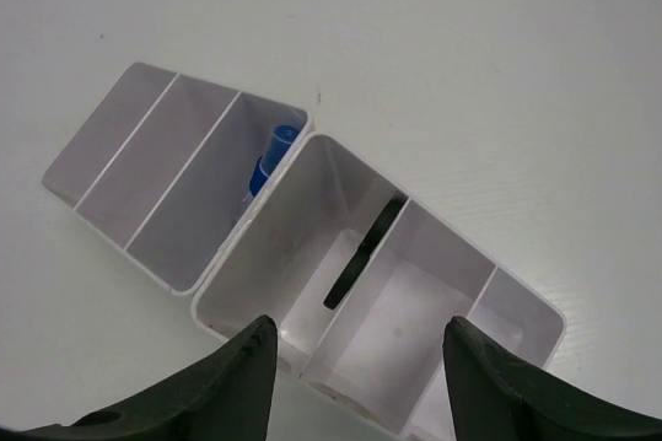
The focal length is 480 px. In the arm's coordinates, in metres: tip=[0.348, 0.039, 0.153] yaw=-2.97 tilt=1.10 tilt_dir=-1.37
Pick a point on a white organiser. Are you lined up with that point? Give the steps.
White organiser: at (156, 168)
Where the gripper would land if it went straight down: (377, 355)
Error right in the image ~ -0.125 m
Error up in the image ~ 0.105 m
Image right, in the arm's axes = (cos(yaw), sin(yaw)) = (cos(-2.97), sin(-2.97)) = (-0.985, -0.171)
Image up, in the arm's axes = (-sin(yaw), cos(yaw)) = (0.171, -0.985)
Move = error right * image right + error up * image up = -0.125 * (-0.985, -0.171) + 0.105 * (0.171, -0.985) = (0.141, -0.082) m
Target = tip + move = (0.348, 0.039) + (0.141, -0.082) = (0.489, -0.043) m
Distance to move = sqrt(0.141**2 + (-0.082)**2) = 0.163 m
Lined up (within 0.02 m)? 0.163 >= 0.02, so no
